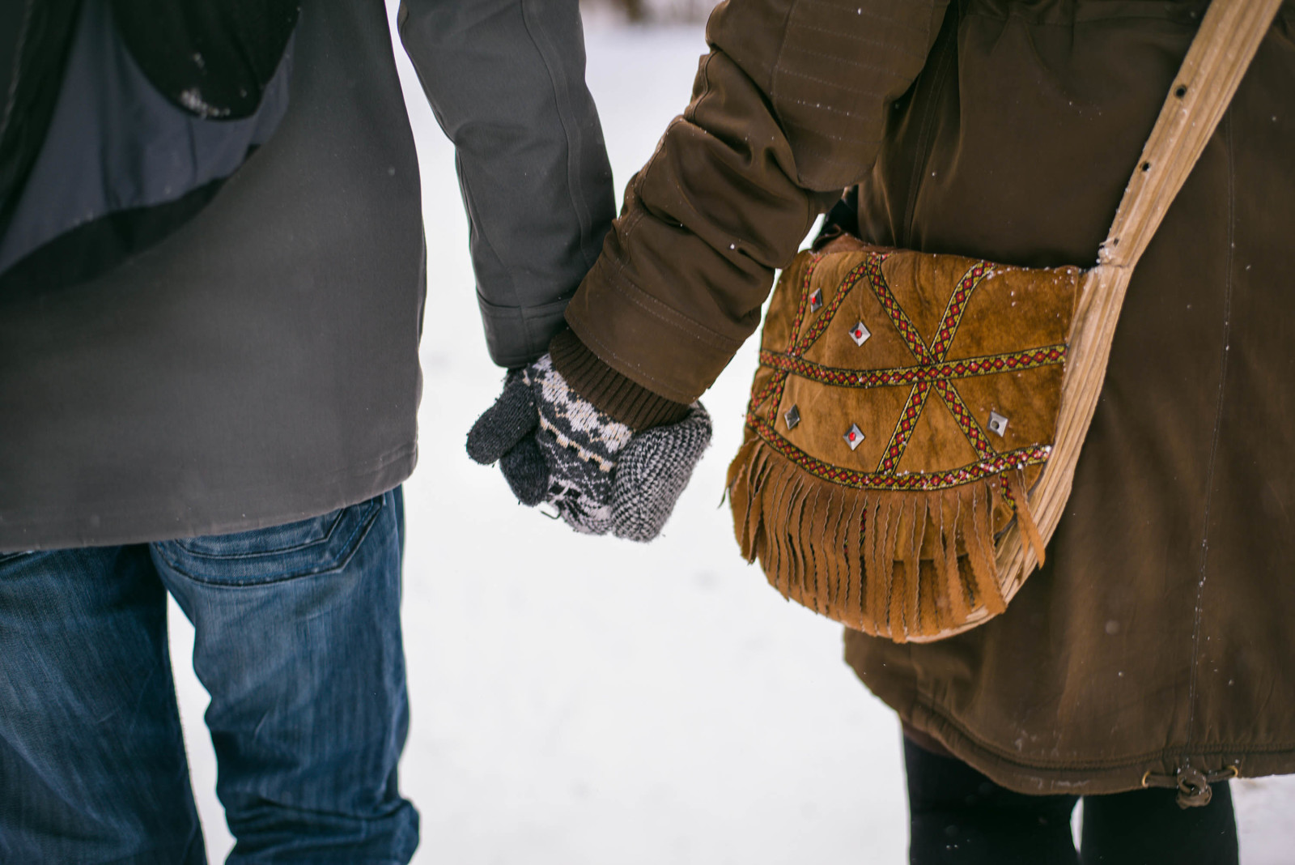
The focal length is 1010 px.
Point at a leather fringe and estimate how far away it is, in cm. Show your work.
Pixel: (876, 544)
Edges: (733, 516), (1042, 560)
Span in pixels = √((1042 - 733)² + (560 - 516)²) = 312 px
True span ≈ 21.6 cm
Distance from the camera = focal length · true span / span in pixels = 1010 · 21.6 / 312 = 69.9 cm
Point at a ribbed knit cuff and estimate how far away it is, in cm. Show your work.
Pixel: (610, 386)
Edges: (549, 346), (677, 423)
Span in pixels = √((677 - 549)² + (423 - 346)²) = 149 px
True span ≈ 11.0 cm
Distance from the camera = focal length · true span / span in pixels = 1010 · 11.0 / 149 = 74.6 cm
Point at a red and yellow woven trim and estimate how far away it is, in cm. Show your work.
Pixel: (916, 371)
Edges: (766, 365), (1063, 360)
Span in pixels = √((1063 - 766)² + (365 - 360)²) = 297 px
True span ≈ 19.9 cm
Distance from the camera = focal length · true span / span in pixels = 1010 · 19.9 / 297 = 67.7 cm
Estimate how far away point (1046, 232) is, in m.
0.64
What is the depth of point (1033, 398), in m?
0.64
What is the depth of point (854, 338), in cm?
70.7
